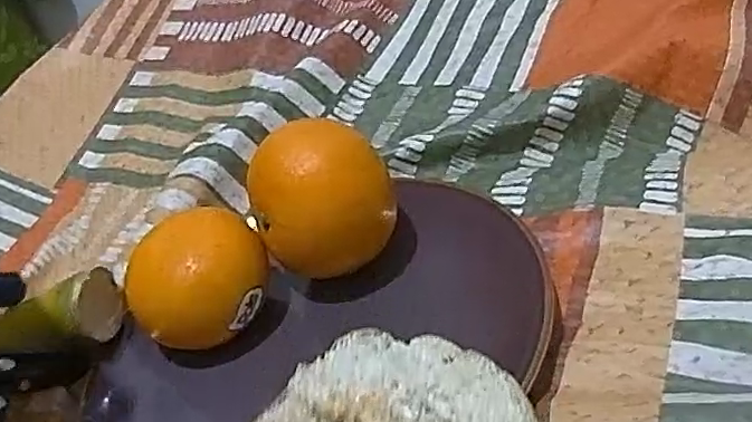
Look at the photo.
Edge to edge, how wide is the small orange at column 320, row 185? Reply in plain English.
Answer: In reality, the small orange at column 320, row 185 is 2.2 in wide.
Give me the depth of the small orange at column 320, row 185. Reply in plain English.
Answer: The depth of the small orange at column 320, row 185 is 10.3 in.
